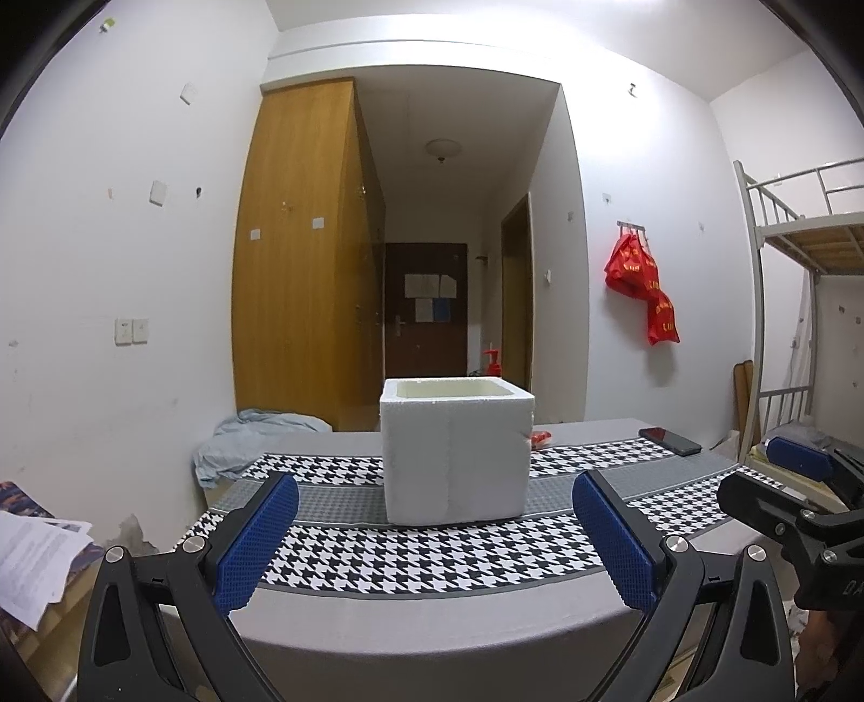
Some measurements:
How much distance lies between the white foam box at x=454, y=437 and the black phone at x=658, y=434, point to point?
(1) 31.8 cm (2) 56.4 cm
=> (2) 56.4 cm
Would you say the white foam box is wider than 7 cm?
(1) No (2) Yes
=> (2) Yes
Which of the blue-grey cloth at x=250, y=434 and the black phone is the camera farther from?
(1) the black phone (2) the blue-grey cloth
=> (2) the blue-grey cloth
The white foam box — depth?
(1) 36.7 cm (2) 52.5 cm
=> (1) 36.7 cm
